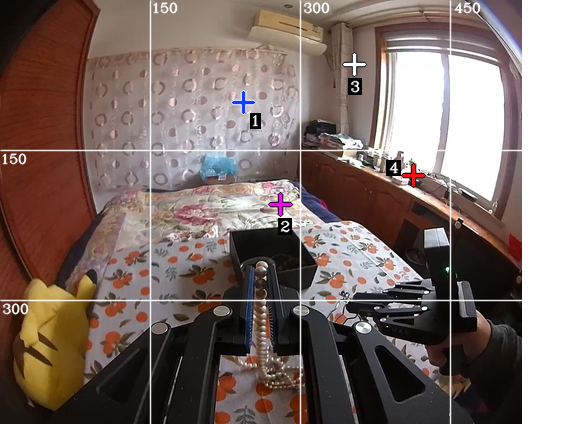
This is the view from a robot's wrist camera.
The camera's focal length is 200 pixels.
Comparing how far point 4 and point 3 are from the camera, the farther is point 3.
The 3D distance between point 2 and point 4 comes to 1.21 m.
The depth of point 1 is 1.83 m.
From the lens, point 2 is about 1.34 m away.
